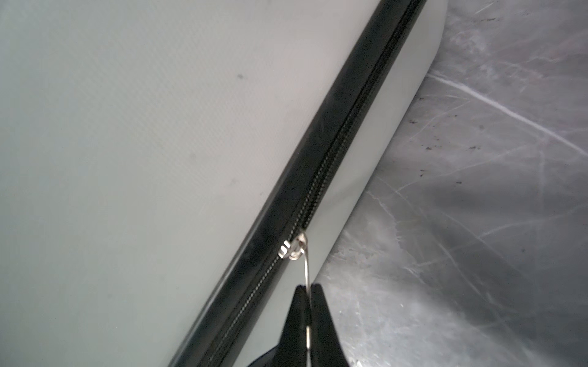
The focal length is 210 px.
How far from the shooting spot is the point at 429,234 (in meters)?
0.152

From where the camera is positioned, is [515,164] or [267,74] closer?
[267,74]

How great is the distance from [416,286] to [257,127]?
152mm

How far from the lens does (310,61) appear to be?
7.1 centimetres

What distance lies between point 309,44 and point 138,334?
10.5 cm

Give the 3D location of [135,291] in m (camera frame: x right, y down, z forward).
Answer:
(-0.052, 0.032, 0.062)

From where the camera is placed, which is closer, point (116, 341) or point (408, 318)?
point (116, 341)

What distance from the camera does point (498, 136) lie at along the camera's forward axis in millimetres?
146

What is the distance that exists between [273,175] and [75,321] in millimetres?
67

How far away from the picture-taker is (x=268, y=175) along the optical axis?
0.078 metres

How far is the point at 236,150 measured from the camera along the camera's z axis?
0.065 meters

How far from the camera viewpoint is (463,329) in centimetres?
12.8

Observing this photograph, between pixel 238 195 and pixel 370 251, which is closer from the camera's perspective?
pixel 238 195

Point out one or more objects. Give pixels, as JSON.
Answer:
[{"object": "black zipper band", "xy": [350, 127]}]

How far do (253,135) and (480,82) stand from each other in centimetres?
19.0

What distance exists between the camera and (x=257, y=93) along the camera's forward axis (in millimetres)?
63

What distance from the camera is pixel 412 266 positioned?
15.2 centimetres

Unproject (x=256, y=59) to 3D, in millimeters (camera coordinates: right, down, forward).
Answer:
(-15, -32, 60)
